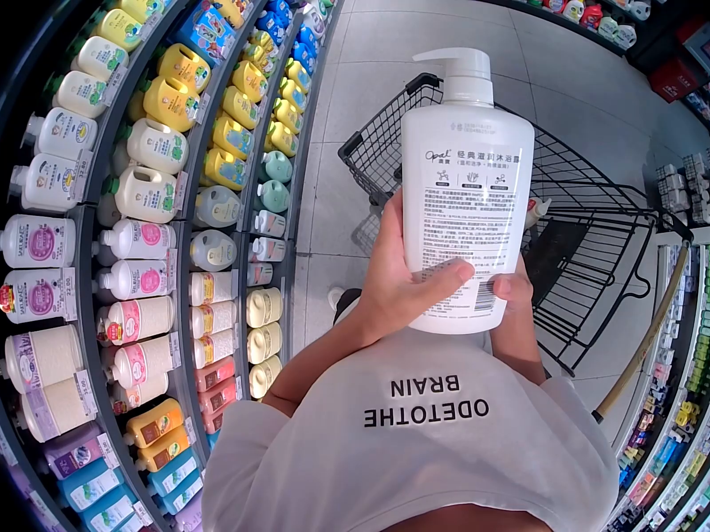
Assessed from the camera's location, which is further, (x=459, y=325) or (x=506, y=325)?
(x=506, y=325)

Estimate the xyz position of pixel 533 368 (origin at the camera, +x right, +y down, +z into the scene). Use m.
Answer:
(0.230, 0.134, 0.280)

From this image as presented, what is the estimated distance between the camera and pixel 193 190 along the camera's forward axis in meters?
0.638

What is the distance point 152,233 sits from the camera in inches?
21.33

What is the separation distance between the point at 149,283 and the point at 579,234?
110.2 centimetres

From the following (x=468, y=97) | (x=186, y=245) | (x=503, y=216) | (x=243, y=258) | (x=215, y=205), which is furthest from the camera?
(x=243, y=258)

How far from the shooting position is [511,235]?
0.181 metres

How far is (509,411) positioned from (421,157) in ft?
0.674

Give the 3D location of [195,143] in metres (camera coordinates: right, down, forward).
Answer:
(-0.462, -0.350, 0.625)

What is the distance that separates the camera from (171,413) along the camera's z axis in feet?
1.960

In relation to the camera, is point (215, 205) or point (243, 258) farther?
point (243, 258)

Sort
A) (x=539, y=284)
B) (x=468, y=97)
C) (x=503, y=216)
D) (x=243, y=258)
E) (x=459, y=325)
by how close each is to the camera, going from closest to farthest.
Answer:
(x=468, y=97)
(x=503, y=216)
(x=459, y=325)
(x=539, y=284)
(x=243, y=258)

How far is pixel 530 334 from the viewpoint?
0.274 m

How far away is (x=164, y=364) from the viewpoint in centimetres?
57.3

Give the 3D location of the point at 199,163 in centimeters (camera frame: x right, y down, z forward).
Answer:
(-44.6, -29.3, 64.3)

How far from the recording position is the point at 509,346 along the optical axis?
10.83 inches

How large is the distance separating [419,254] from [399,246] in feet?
0.057

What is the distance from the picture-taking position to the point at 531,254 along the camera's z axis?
0.659m

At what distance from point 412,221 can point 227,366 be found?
983mm

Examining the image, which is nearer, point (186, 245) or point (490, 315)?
point (490, 315)

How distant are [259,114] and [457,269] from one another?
1.058 metres

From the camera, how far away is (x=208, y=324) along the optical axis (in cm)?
80.2

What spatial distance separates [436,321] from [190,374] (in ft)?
2.460
